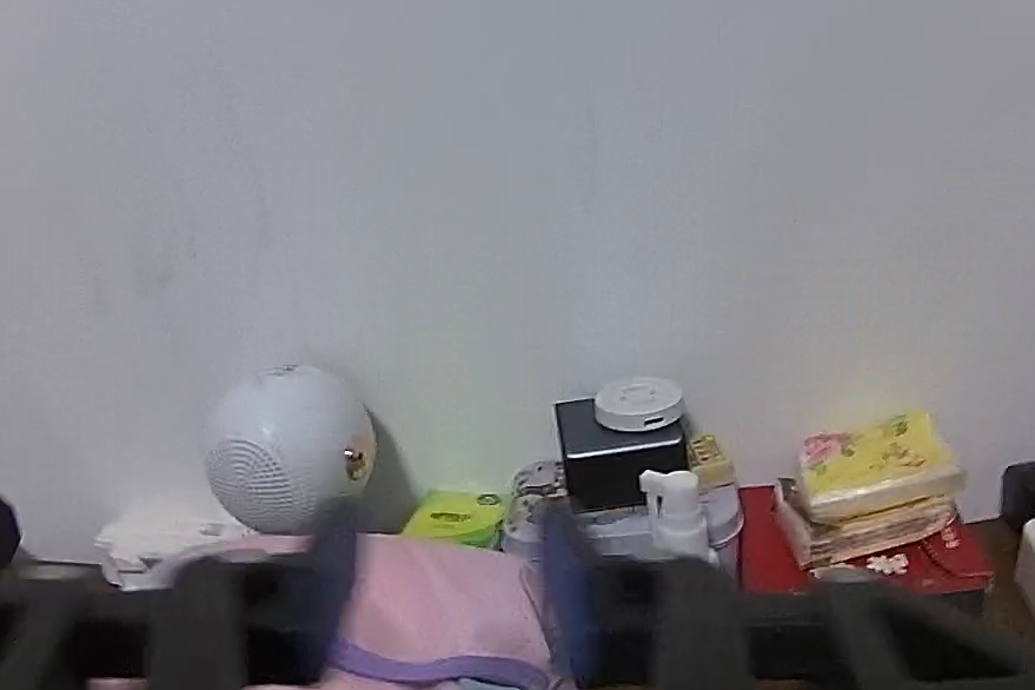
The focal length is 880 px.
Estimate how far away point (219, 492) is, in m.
0.401
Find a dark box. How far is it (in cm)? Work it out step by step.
Location: (605, 462)
Endpoints: (562, 458), (686, 442)
Size in the image = √((686 − 562)² + (458 − 442)²) = 125 px
Actual size ≈ 5.4 cm
Depth = focal length × actual size / size in the image = 880 × 5.4 / 125 = 38.0 cm
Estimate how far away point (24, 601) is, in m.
0.081
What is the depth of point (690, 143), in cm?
37.9
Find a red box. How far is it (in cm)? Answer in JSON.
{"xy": [946, 563], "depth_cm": 32.0}
